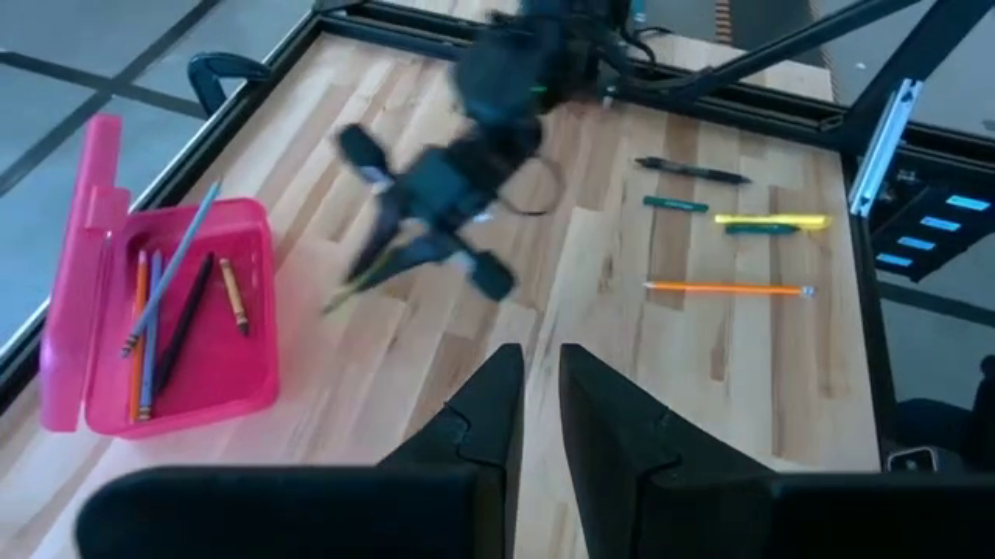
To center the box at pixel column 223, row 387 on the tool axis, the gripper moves 252 mm to the left and 177 mm down.
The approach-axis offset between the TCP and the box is 280 mm.
